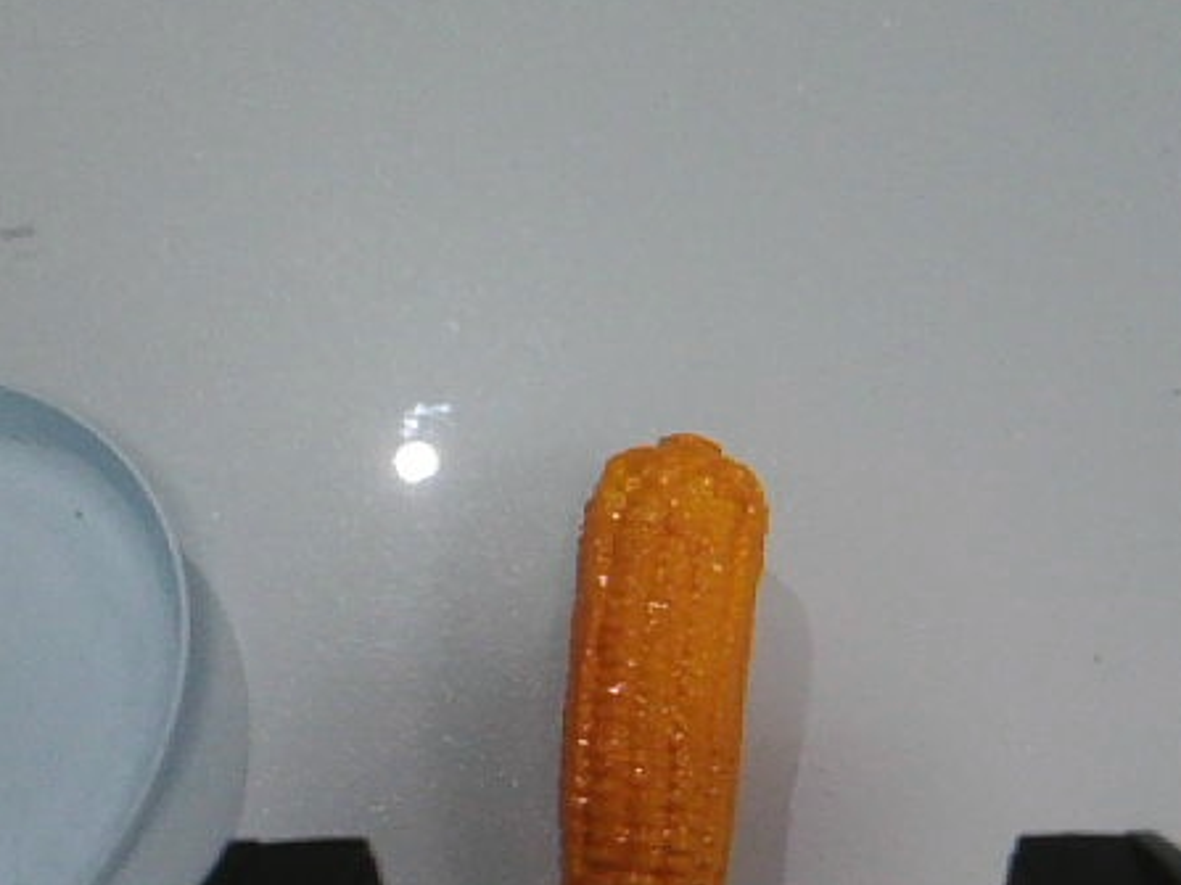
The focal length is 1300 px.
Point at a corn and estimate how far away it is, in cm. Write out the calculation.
Pixel: (675, 524)
Edge pixels: (567, 718), (741, 736)
Apparent size = √((741 - 567)² + (736 - 718)²) = 175 px
Actual size ≈ 3.9 cm
Depth = focal length · actual size / apparent size = 1300 · 3.9 / 175 = 29.0 cm
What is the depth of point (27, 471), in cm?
36.6
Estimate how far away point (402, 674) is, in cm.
33.7
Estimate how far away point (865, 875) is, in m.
0.311
